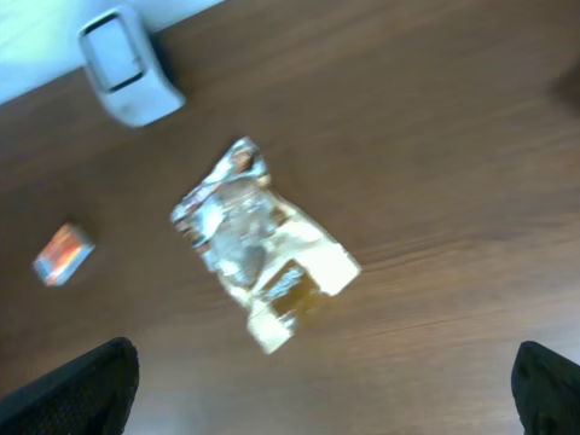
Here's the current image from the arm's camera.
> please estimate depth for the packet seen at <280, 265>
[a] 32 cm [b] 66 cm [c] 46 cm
[c]
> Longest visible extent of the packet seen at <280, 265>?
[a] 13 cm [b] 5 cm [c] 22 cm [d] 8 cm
[c]
